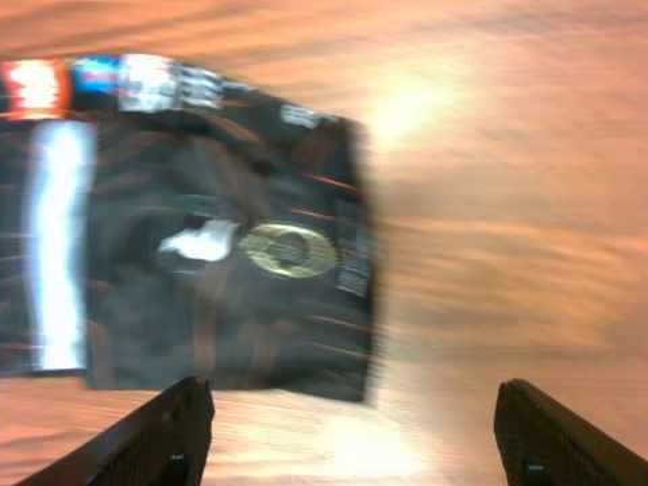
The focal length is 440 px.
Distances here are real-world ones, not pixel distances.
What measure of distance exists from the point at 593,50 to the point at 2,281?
0.359 m

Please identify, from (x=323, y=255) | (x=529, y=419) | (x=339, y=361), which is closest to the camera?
(x=529, y=419)

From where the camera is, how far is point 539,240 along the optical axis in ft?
0.807

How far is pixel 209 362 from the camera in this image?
0.881ft

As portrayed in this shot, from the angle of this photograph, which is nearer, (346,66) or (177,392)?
(177,392)

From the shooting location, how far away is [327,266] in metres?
0.248

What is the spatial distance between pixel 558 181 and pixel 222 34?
8.31 inches

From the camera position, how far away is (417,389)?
0.897ft

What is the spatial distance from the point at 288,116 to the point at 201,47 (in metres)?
0.066

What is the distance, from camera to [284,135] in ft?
0.818

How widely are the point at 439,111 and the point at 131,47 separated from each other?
18.7cm

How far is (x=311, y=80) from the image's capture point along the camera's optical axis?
0.831ft

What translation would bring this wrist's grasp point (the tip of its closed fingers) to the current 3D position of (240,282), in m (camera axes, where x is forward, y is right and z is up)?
(0.154, -0.052, 0.012)

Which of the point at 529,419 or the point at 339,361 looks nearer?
the point at 529,419

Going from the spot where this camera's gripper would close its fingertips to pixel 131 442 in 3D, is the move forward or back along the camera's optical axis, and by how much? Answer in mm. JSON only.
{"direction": "back", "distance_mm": 29}

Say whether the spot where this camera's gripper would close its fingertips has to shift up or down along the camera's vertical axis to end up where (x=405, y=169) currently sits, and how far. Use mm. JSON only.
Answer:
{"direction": "up", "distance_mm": 77}

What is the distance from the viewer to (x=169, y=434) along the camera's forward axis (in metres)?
0.077

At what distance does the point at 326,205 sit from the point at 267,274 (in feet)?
0.165

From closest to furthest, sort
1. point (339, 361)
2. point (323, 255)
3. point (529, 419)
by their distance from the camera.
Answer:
point (529, 419)
point (323, 255)
point (339, 361)

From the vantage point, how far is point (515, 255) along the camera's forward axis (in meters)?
0.250

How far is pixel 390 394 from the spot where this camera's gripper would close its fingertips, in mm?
196

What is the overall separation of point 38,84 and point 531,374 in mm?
353

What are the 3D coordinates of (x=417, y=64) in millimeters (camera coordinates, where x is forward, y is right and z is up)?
(242, 53, 100)

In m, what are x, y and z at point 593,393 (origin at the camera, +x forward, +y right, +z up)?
(0.255, 0.164, -0.092)

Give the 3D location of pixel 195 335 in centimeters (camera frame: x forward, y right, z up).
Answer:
(26.3, -7.5, -5.4)

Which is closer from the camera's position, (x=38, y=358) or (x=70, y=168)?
(x=70, y=168)

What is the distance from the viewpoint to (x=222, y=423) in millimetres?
301
